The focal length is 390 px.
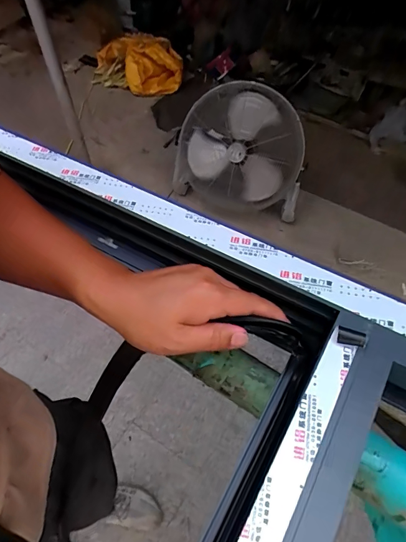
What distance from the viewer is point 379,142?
1934 millimetres

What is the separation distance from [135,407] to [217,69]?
6.695ft

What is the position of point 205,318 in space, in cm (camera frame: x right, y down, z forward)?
(0.2, 4.2, 34.3)

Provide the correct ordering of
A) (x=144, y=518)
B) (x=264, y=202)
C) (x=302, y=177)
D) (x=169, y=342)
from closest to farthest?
(x=169, y=342) → (x=144, y=518) → (x=264, y=202) → (x=302, y=177)

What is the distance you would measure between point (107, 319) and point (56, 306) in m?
1.253

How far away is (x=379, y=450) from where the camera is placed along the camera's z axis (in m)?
0.339

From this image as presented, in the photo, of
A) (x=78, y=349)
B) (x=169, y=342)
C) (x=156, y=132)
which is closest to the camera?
(x=169, y=342)

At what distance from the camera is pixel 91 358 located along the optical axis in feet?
5.011

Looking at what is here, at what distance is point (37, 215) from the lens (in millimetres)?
412

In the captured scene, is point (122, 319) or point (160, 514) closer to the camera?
point (122, 319)

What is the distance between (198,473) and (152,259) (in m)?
1.070

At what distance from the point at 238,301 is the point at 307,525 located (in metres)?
0.173

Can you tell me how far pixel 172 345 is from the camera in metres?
0.338

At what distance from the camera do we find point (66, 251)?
383mm

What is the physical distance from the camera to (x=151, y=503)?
1.201 metres

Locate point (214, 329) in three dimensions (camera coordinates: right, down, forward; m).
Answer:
(0.010, 0.053, 0.347)

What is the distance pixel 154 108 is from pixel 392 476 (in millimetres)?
2376

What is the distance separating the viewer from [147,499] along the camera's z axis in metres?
1.207

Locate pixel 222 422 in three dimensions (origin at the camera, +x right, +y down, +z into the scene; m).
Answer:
(0.069, 0.534, 1.358)

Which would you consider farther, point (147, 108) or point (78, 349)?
point (147, 108)

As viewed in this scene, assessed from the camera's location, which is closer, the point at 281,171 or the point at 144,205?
the point at 144,205

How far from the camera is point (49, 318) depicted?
150.9 cm

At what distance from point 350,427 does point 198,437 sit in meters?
1.170
